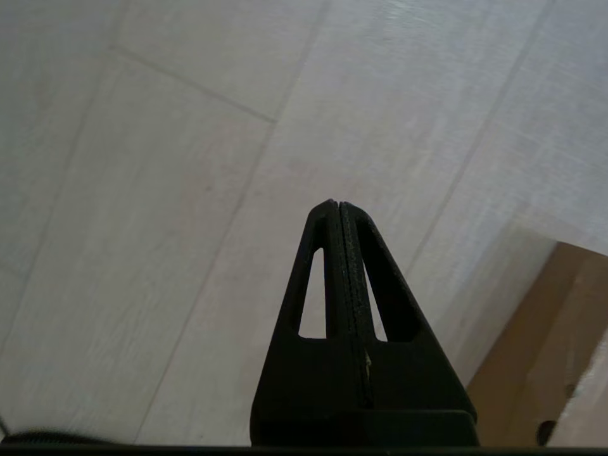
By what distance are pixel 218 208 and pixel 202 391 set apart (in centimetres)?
22.9

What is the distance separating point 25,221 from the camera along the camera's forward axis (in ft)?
1.62

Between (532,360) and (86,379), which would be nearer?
(532,360)

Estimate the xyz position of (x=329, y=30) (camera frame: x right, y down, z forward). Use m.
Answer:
(0.026, -0.208, 0.434)

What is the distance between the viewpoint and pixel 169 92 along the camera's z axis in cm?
46.0

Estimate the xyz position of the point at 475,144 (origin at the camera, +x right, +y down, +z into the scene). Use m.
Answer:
(0.179, -0.087, 0.432)

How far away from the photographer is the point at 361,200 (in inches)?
17.96

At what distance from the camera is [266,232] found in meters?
0.47

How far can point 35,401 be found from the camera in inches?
21.08

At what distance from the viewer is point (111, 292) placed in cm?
49.8

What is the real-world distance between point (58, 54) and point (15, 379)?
1.371ft

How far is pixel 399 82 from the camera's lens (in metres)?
0.43

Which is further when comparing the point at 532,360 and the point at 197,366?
the point at 197,366

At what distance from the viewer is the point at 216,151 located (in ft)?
1.52

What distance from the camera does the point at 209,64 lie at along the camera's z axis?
45.2 centimetres

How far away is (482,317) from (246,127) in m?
0.34

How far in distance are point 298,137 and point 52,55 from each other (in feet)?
0.97

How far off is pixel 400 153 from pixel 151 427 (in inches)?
17.98

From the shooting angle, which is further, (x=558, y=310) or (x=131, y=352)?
(x=131, y=352)

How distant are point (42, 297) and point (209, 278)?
0.724ft

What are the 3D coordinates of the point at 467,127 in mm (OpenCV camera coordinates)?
(170, -105, 431)
